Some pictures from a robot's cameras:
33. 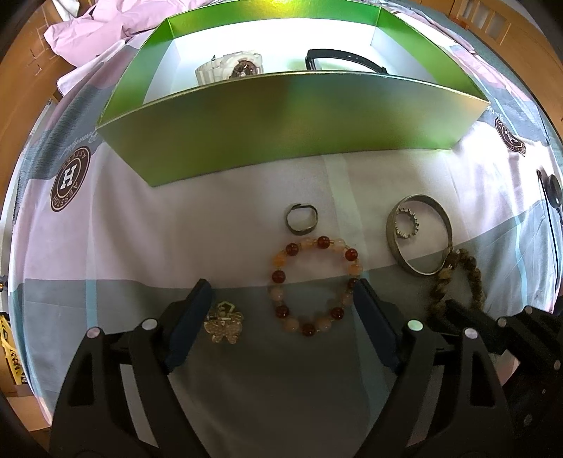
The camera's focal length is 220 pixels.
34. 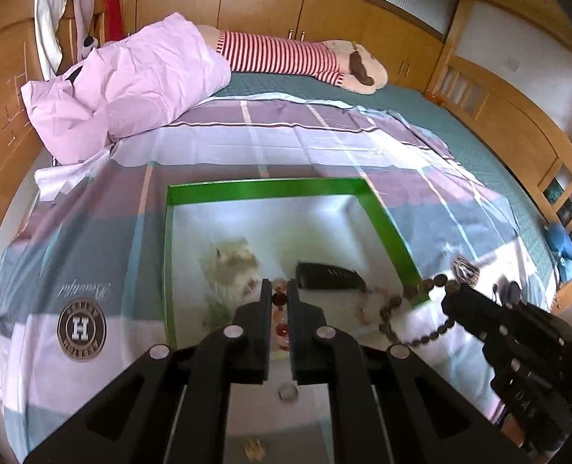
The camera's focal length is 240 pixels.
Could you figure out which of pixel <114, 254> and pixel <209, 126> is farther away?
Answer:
Pixel <209, 126>.
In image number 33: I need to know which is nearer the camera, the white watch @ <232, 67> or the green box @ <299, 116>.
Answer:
The green box.
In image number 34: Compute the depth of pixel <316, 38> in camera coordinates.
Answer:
Roughly 0.900 metres.
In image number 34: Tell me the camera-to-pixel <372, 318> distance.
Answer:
Roughly 0.281 metres.
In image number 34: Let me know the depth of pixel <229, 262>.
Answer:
Roughly 0.265 metres.
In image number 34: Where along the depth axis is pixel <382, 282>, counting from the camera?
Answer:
Roughly 0.313 metres.
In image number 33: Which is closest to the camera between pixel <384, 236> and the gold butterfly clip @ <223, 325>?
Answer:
The gold butterfly clip @ <223, 325>.
